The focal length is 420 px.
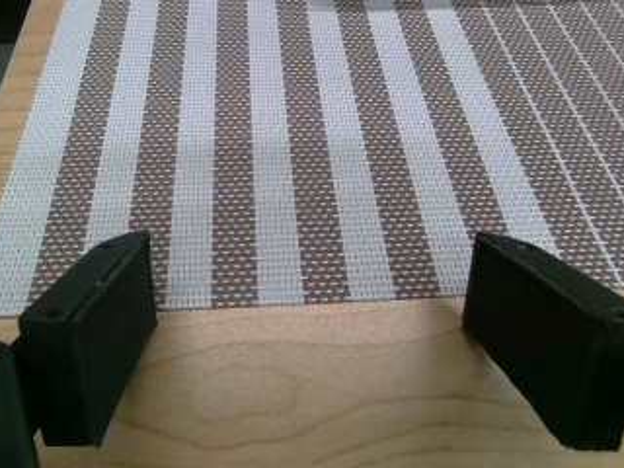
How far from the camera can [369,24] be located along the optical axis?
159mm

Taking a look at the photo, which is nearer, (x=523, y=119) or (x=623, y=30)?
(x=523, y=119)

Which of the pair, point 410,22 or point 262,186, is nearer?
point 262,186

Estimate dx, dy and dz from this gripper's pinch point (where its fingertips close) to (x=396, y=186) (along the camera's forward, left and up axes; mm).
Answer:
(9, -25, 21)

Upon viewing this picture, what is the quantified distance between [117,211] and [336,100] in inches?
2.99

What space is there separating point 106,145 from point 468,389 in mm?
117

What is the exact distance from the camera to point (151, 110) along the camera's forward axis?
130mm

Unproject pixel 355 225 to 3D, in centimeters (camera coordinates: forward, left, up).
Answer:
(11.5, -1.1, 0.2)

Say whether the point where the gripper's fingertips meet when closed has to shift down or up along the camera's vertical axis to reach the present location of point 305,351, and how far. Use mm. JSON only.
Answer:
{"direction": "down", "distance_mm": 20}

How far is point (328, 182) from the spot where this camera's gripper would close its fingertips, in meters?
0.02

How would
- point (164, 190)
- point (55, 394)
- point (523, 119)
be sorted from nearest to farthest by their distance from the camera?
point (55, 394) < point (164, 190) < point (523, 119)

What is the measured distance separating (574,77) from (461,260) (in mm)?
87

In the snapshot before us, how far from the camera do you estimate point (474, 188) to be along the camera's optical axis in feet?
0.41

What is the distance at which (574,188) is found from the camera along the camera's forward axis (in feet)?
0.42

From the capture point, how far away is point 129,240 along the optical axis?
0.08m

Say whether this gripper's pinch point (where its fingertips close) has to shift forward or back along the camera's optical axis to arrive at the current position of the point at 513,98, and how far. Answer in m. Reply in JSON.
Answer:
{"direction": "forward", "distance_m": 0.030}

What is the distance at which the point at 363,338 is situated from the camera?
10.0 cm

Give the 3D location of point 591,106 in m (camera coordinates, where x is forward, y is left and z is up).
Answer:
(0.145, -0.090, 0.041)

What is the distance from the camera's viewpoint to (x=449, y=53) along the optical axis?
15.3cm

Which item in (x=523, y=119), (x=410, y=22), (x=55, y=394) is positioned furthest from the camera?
(x=410, y=22)

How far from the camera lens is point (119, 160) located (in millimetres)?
120

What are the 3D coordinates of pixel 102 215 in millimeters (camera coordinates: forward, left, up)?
(110, 57, 5)

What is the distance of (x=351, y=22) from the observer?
15.8cm

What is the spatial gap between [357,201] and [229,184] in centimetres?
3.6

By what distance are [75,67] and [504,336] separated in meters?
0.15

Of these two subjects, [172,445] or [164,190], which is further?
[164,190]

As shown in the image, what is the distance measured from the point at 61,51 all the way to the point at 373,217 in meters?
0.12
